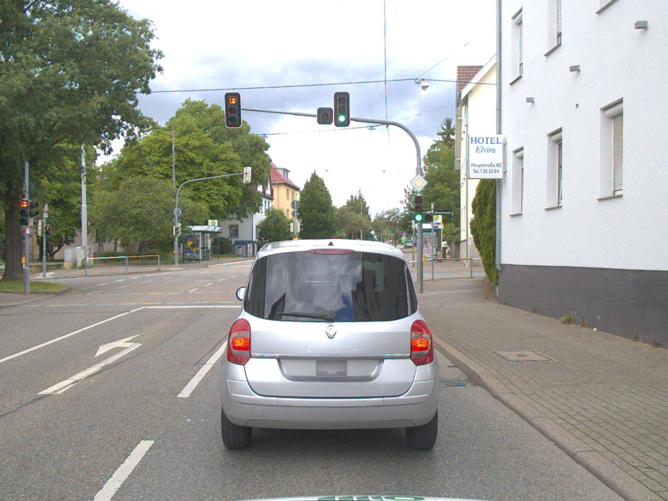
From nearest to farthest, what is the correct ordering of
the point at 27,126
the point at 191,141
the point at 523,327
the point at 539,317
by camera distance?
the point at 523,327, the point at 539,317, the point at 27,126, the point at 191,141

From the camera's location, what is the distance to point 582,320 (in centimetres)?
1188

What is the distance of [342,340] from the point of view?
4.71 meters

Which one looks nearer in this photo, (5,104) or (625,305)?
(625,305)

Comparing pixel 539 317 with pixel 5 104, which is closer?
pixel 539 317

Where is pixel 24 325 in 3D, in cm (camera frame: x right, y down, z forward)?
(-630, 146, 1372)

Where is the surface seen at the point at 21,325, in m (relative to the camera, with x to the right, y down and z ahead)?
(-6.38, 1.46, 13.78)

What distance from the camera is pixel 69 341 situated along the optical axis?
11.4m

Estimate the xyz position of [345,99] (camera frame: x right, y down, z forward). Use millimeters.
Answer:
(363, -4521, 21170)

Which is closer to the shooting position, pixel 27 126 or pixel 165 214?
pixel 27 126

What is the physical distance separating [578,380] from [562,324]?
4843 mm

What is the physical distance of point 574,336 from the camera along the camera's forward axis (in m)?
10.4

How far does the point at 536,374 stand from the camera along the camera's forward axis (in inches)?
303

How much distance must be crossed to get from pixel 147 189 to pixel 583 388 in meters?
47.2

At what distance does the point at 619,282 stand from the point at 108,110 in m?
21.8

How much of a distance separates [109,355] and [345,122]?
13.2m

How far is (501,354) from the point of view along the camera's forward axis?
9118mm

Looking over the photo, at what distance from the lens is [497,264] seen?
1714cm

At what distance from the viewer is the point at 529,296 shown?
14617 mm

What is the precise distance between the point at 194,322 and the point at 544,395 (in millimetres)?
8307

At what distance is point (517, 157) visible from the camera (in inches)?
618

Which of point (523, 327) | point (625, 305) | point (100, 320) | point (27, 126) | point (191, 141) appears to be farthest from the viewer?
point (191, 141)

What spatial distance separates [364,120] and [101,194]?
4193 centimetres
